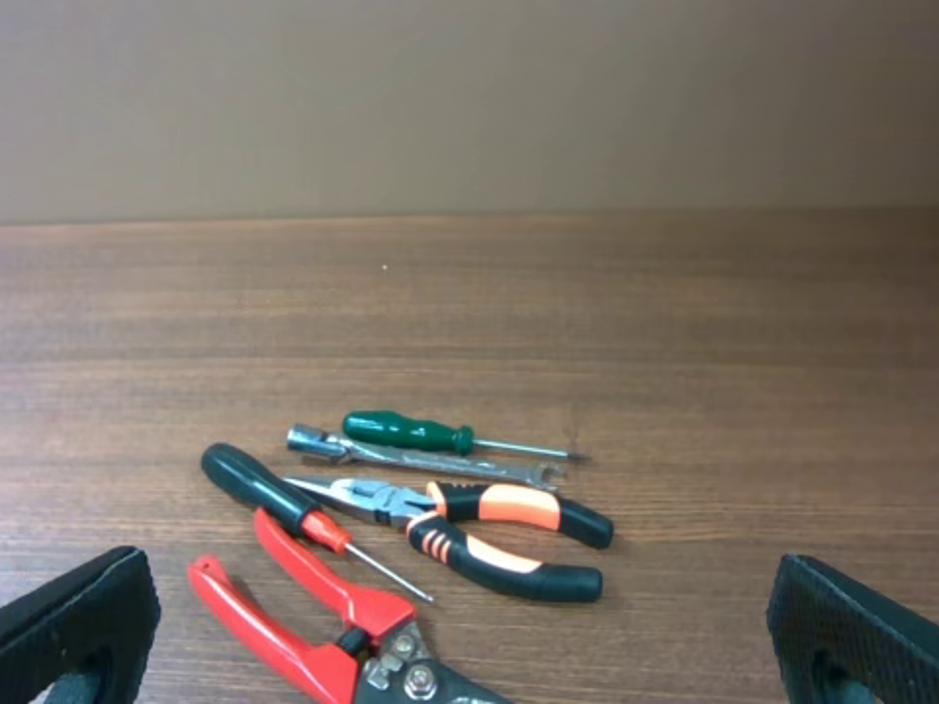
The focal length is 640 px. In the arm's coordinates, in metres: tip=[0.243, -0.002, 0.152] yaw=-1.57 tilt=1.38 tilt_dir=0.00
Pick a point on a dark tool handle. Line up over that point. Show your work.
Dark tool handle: at (535, 579)
Where the gripper would land: below the image
Offset right in the image ≈ 0.029 m
Offset up in the image ≈ 0.106 m
Image right, in the arm's axes = (cos(yaw), sin(yaw)) = (cos(-1.57), sin(-1.57)) = (0.001, -1.000)
Image up, in the arm's axes = (-sin(yaw), cos(yaw)) = (1.000, 0.001)
Move = offset right * image right + offset up * image up = 0.029 * (0.001, -1.000) + 0.106 * (1.000, 0.001) = (0.106, -0.029) m
Target = tip + move = (0.243, -0.002) + (0.106, -0.029) = (0.349, -0.031) m
Length of the move = sqrt(0.106^2 + (-0.029)^2) = 0.110 m
Lined up before moving (within 0.02 m)? 0.110 >= 0.02, so no
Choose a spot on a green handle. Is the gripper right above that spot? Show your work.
Green handle: at (370, 427)
Where the gripper would land: below the image
Offset right in the image ≈ -0.052 m
Offset up in the image ≈ 0.198 m
Image right, in the arm's axes = (cos(yaw), sin(yaw)) = (cos(-1.57), sin(-1.57)) = (0.001, -1.000)
Image up, in the arm's axes = (-sin(yaw), cos(yaw)) = (1.000, 0.001)
Move = offset right * image right + offset up * image up = -0.052 * (0.001, -1.000) + 0.198 * (1.000, 0.001) = (0.198, 0.052) m
Target = tip + move = (0.243, -0.002) + (0.198, 0.052) = (0.441, 0.050) m
Length of the move = sqrt(0.198^2 + 0.052^2) = 0.205 m
Lined up (within 0.02 m)? 0.205 >= 0.02, so no
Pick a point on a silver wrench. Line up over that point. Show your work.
Silver wrench: at (308, 440)
Where the gripper would land: below the image
Offset right in the image ≈ -0.085 m
Offset up in the image ≈ 0.193 m
Image right, in the arm's axes = (cos(yaw), sin(yaw)) = (cos(-1.57), sin(-1.57)) = (0.001, -1.000)
Image up, in the arm's axes = (-sin(yaw), cos(yaw)) = (1.000, 0.001)
Move = offset right * image right + offset up * image up = -0.085 * (0.001, -1.000) + 0.193 * (1.000, 0.001) = (0.193, 0.085) m
Target = tip + move = (0.243, -0.002) + (0.193, 0.085) = (0.436, 0.083) m
Length of the move = sqrt(0.193^2 + 0.085^2) = 0.211 m
Lined up before moving (within 0.02 m)? 0.211 >= 0.02, so no
